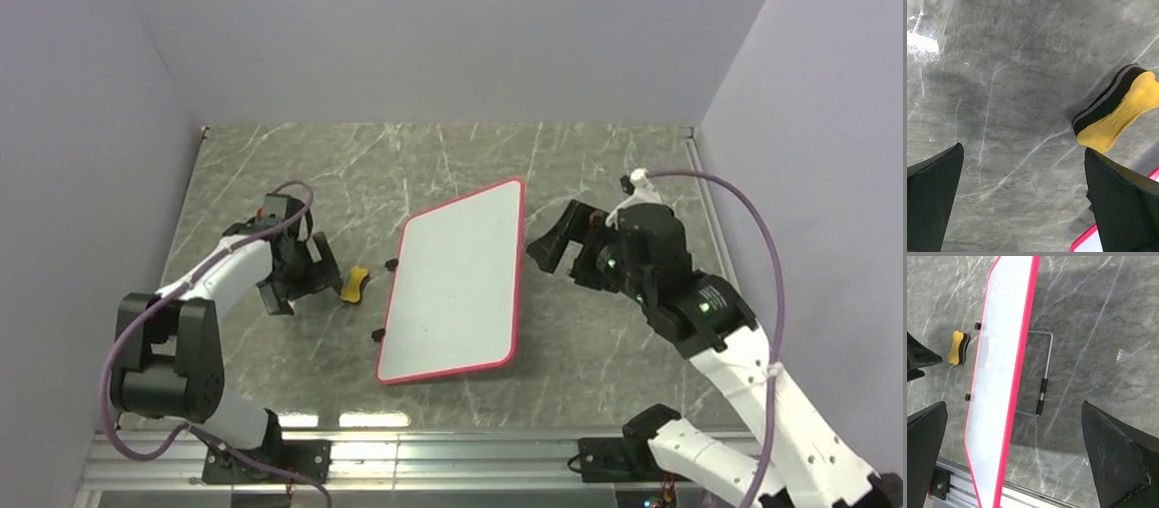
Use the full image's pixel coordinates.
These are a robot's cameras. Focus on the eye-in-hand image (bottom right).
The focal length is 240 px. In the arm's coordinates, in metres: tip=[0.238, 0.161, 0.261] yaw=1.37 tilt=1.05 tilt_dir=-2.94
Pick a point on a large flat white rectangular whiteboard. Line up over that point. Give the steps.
Large flat white rectangular whiteboard: pixel (998, 375)
Going straight down, the gripper lands at: (1114, 399)
Gap right in the image ≈ -0.091 m
Gap up in the image ≈ 0.030 m
Image right, in the arm's axes = (cos(yaw), sin(yaw)) = (cos(1.37), sin(1.37)) = (0.199, 0.980)
Image up, in the arm's axes = (-sin(yaw), cos(yaw)) = (-0.980, 0.199)
Move = gap right · image right + gap up · image up = -0.091 · (0.199, 0.980) + 0.030 · (-0.980, 0.199) = (-0.048, -0.083) m
Goal = tip + move = (0.238, 0.161) + (-0.048, -0.083) = (0.190, 0.078) m
Length of the move = √((-0.048)² + (-0.083)²) = 0.096 m
Lined up already (within 0.02 m)? 0.096 ≥ 0.02, so no
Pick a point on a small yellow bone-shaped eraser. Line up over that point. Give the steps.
Small yellow bone-shaped eraser: pixel (958, 348)
Going straight down, the gripper lands at: (1114, 399)
Gap right in the image ≈ -0.318 m
Gap up in the image ≈ 0.107 m
Image right, in the arm's axes = (cos(yaw), sin(yaw)) = (cos(1.37), sin(1.37)) = (0.199, 0.980)
Image up, in the arm's axes = (-sin(yaw), cos(yaw)) = (-0.980, 0.199)
Move = gap right · image right + gap up · image up = -0.318 · (0.199, 0.980) + 0.107 · (-0.980, 0.199) = (-0.168, -0.290) m
Goal = tip + move = (0.238, 0.161) + (-0.168, -0.290) = (0.070, -0.129) m
Length of the move = √((-0.168)² + (-0.290)²) = 0.335 m
Lined up already (within 0.02 m)? 0.335 ≥ 0.02, so no
